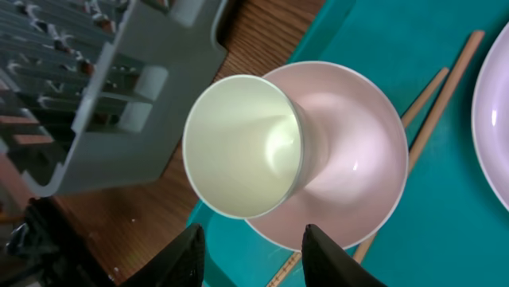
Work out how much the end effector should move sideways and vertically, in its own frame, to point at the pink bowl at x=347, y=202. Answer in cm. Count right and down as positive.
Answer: (6.5, 4.0)
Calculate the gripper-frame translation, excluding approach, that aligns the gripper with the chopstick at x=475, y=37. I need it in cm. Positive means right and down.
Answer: (14.2, -6.4)
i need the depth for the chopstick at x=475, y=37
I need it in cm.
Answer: 16.3
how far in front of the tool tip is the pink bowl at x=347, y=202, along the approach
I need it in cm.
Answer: 7.4
